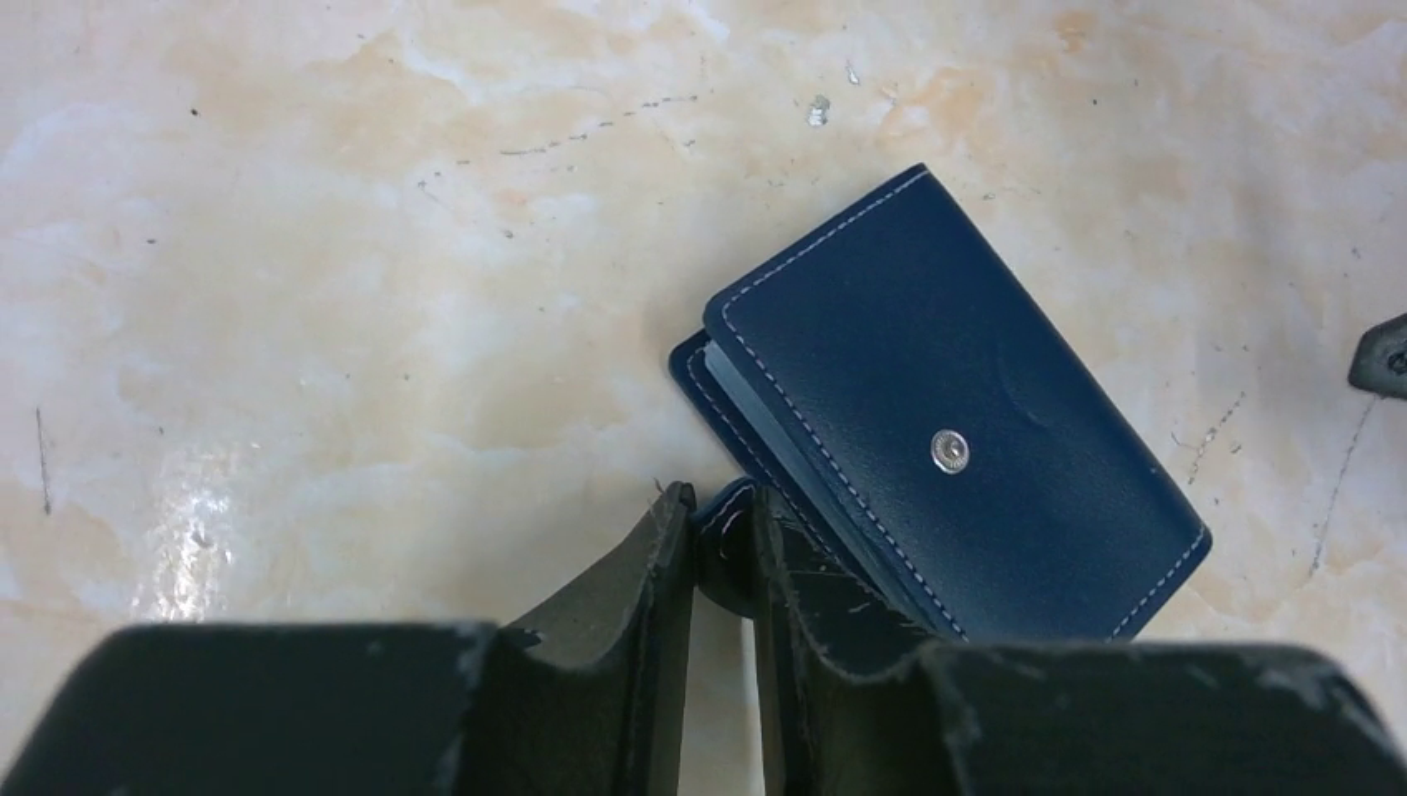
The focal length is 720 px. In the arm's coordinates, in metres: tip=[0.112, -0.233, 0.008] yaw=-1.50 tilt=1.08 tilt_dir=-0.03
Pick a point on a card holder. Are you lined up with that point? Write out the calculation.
Card holder: pixel (891, 388)
Going straight down, the gripper lands at: (715, 491)
Error right in the picture ≈ 0.031 m
Error up in the picture ≈ 0.020 m
Picture right, in the arm's axes = (cos(yaw), sin(yaw)) = (cos(-1.50), sin(-1.50)) = (0.071, -0.997)
Picture up, in the arm's axes = (-sin(yaw), cos(yaw)) = (0.997, 0.071)
Move = error right × picture right + error up × picture up = 0.031 × (0.071, -0.997) + 0.020 × (0.997, 0.071) = (0.022, -0.029) m
New position = tip + move = (0.112, -0.233) + (0.022, -0.029) = (0.134, -0.262) m
Distance to move = √(0.022² + (-0.029)²) = 0.036 m
Lined up (within 0.02 m)? 0.036 ≥ 0.02, so no
